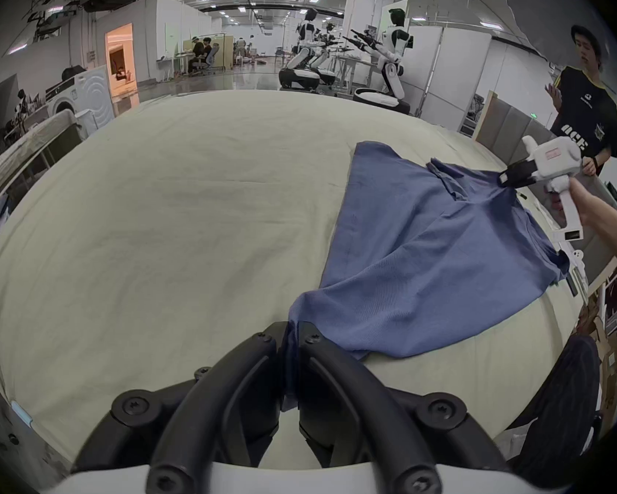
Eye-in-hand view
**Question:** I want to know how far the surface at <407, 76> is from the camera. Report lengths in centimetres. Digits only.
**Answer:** 269.1

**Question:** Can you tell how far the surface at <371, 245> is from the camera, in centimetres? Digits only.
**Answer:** 22.2

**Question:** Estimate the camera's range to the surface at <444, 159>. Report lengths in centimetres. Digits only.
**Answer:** 49.8

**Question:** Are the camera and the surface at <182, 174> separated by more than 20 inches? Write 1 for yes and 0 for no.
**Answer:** 0

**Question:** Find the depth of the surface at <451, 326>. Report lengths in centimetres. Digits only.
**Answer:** 16.8

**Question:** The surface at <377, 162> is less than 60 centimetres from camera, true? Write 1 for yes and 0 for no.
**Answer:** 1

